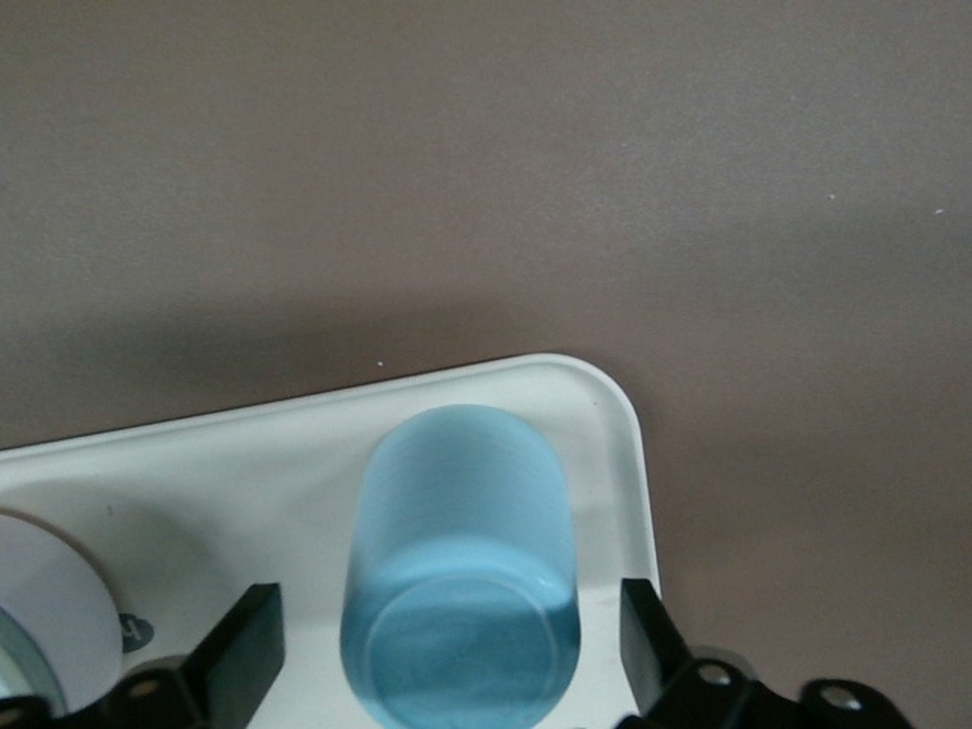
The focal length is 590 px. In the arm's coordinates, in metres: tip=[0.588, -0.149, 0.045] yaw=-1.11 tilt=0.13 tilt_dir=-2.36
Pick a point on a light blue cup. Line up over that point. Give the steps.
Light blue cup: at (460, 570)
Going straight down, the gripper lands at: (453, 593)
Error right in the picture ≈ 0.003 m
Error up in the picture ≈ 0.025 m
Picture right, in the arm's axes = (cos(yaw), sin(yaw)) = (cos(-1.11), sin(-1.11)) = (0.445, -0.896)
Picture up, in the arm's axes = (-sin(yaw), cos(yaw)) = (0.896, 0.445)
Move = error right × picture right + error up × picture up = 0.003 × (0.445, -0.896) + 0.025 × (0.896, 0.445) = (0.024, 0.008) m
Goal = tip + move = (0.588, -0.149) + (0.024, 0.008) = (0.612, -0.141) m
Length of the move = √(0.024² + 0.008²) = 0.025 m
Already lined up (within 0.02 m)? 0.025 ≥ 0.02, so no
